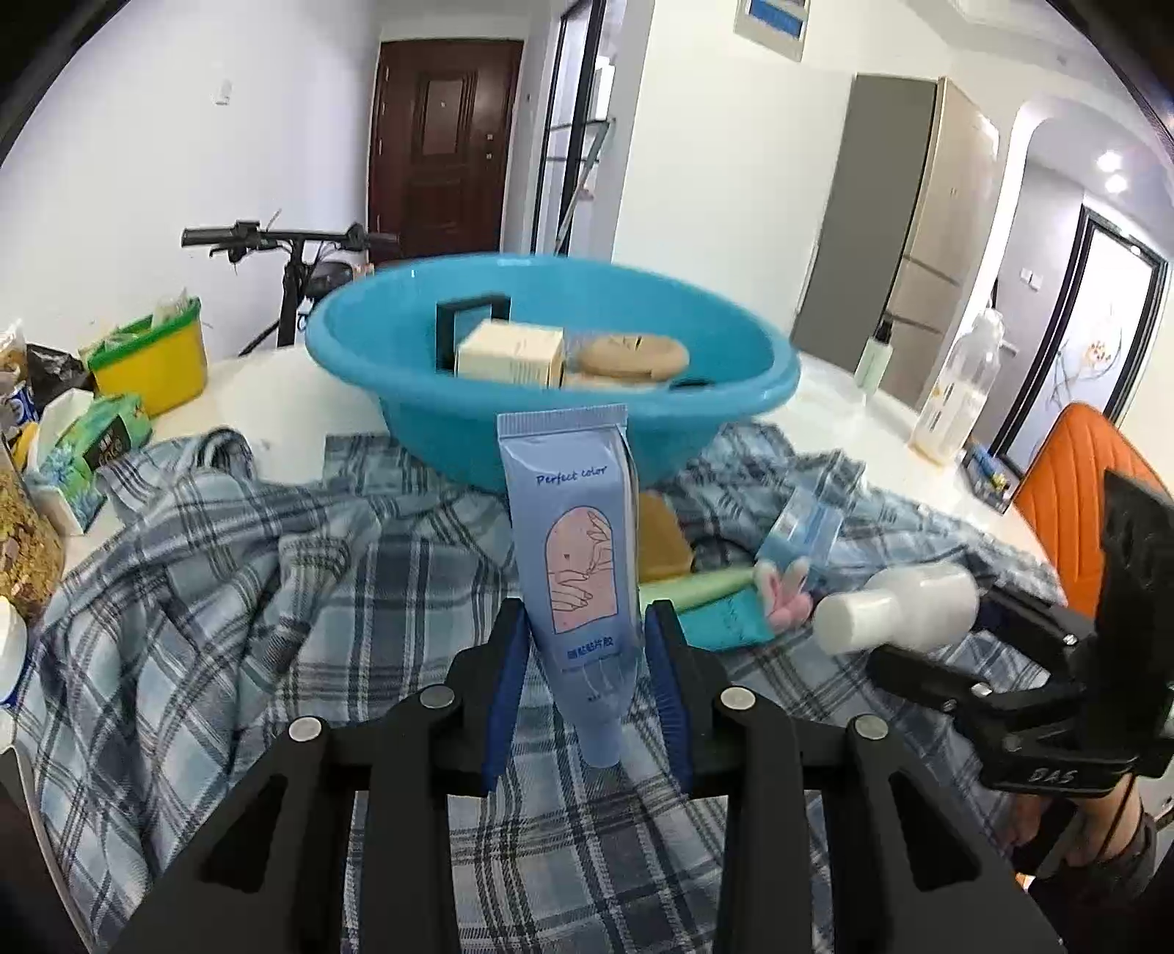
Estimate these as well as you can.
I'm wondering whether the light blue cream tube at (572, 485) is less wide than 1 cm. (yes/no)
=> no
depth of the light blue cream tube at (572, 485)
=> approx. 10.7 cm
What's the depth of the plaid shirt at (242, 607) in this frame?
=> approx. 15.5 cm
